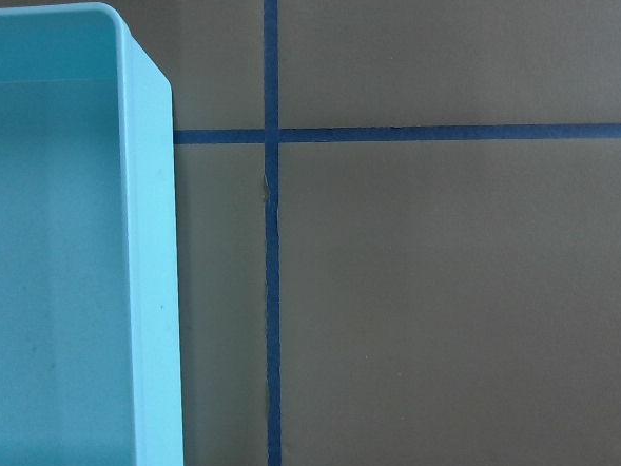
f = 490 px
Operator: Report the depth value at the point at (x=526, y=101).
Robot: 34.4 centimetres.
Operator: How far is it from the point at (x=0, y=5) over to the point at (x=560, y=191)?
Robot: 42.9 centimetres.
Operator: What distance is the point at (x=0, y=5) from the camera at?
Robot: 35.6 centimetres.
Operator: How far does the point at (x=524, y=90) lie from the point of view of this shot?
Robot: 34.4 centimetres.
Operator: Work out how far the point at (x=560, y=191) is from the camera's viewpoint.
Robot: 34.6 centimetres.
Operator: Could you estimate how far the point at (x=374, y=23) is from the camera?
Robot: 34.6 centimetres.
Operator: How far into the scene is the point at (x=497, y=292), counting from the camera?
Robot: 35.2 centimetres.
Operator: Determine whether the point at (x=225, y=40) is positioned at a distance of less than 50 centimetres from the camera. Return a boolean.
Robot: True
